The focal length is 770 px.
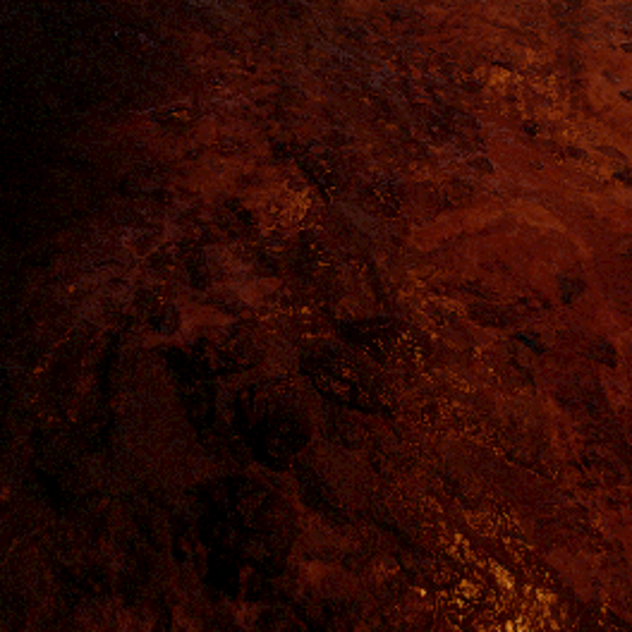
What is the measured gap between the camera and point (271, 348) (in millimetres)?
1584

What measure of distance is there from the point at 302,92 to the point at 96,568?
136 centimetres

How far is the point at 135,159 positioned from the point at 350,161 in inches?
21.9

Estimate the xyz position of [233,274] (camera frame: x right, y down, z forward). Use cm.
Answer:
(-17, -10, 168)

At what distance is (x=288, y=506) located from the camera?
54.8 inches

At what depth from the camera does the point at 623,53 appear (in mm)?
2677

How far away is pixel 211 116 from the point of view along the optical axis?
6.45 feet

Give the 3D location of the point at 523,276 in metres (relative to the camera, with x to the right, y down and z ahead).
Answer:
(0.52, -0.11, 1.89)

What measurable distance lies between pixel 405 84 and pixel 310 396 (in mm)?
1167

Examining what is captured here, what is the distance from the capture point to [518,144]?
2.22m

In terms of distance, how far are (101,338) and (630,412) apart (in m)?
1.14

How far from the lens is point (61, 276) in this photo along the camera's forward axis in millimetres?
1577

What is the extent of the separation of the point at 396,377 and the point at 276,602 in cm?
52

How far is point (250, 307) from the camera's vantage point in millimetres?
1641

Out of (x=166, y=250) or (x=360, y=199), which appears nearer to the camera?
(x=166, y=250)

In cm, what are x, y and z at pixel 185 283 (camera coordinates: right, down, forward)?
(-27, -8, 163)

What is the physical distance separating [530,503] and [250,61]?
1.40 metres

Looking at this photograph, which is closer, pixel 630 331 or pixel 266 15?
pixel 630 331

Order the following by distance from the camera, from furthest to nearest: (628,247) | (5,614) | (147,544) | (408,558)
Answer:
1. (628,247)
2. (408,558)
3. (147,544)
4. (5,614)

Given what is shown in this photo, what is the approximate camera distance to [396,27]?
2459mm

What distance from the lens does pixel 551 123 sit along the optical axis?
2.31 m

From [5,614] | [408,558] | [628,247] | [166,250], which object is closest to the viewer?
[5,614]

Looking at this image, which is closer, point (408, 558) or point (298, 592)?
point (298, 592)
